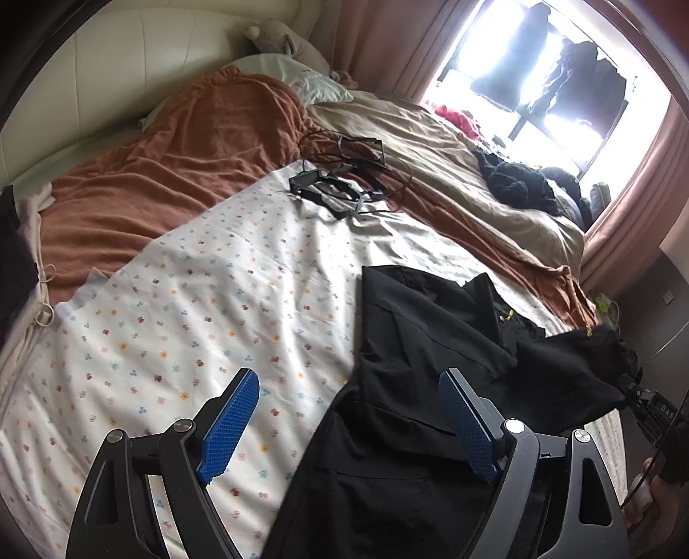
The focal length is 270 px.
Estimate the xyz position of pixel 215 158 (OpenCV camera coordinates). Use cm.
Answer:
(-26.7, -28.5, 43.6)

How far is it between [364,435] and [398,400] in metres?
0.053

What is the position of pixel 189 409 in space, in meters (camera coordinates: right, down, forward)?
(-0.133, 0.093, 0.181)

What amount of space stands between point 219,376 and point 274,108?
609 millimetres

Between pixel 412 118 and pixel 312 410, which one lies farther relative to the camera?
pixel 412 118

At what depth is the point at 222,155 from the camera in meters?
0.448

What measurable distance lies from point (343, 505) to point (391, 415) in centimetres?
10.2

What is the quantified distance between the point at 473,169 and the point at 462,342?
37.99 inches

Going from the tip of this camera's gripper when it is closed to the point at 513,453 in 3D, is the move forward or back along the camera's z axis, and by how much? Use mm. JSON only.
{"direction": "back", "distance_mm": 74}

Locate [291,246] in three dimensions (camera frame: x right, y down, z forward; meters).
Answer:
(-0.079, -0.075, 0.371)

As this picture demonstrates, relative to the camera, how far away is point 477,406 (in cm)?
8.3

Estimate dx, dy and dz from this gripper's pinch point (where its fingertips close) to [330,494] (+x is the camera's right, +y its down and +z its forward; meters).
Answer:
(-0.012, 0.119, 0.035)

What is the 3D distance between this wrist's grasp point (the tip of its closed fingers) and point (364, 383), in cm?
13.2

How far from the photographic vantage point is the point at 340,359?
0.931 feet

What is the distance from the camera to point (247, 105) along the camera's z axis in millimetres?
478

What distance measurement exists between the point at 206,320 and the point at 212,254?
0.311ft

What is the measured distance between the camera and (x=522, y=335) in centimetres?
44.8

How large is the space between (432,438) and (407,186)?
0.586 meters

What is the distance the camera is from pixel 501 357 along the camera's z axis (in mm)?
369

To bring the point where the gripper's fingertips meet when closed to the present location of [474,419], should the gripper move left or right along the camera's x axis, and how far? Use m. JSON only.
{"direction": "right", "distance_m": 0.045}

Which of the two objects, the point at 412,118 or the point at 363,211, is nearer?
the point at 363,211

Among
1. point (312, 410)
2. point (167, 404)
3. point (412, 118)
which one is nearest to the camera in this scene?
point (167, 404)

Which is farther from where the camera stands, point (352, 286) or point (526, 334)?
point (526, 334)

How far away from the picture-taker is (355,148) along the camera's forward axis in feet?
2.022

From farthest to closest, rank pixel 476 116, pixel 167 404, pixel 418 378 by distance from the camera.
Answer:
pixel 476 116, pixel 418 378, pixel 167 404

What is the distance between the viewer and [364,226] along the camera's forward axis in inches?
18.46

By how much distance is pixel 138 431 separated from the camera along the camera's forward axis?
0.473 feet
